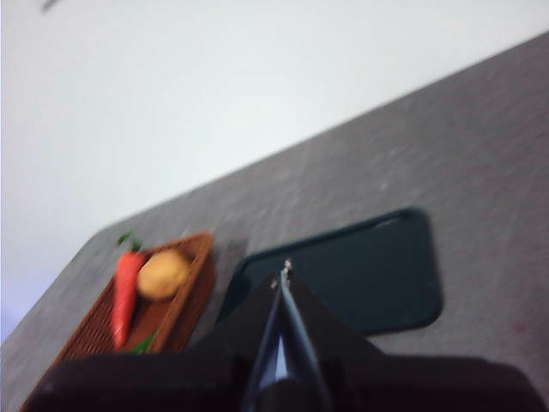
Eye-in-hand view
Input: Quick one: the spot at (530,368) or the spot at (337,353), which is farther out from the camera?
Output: The spot at (530,368).
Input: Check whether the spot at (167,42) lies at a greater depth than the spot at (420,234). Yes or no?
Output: Yes.
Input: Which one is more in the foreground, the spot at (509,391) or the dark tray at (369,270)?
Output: The spot at (509,391).
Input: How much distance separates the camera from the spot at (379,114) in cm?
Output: Roughly 71.9 centimetres.
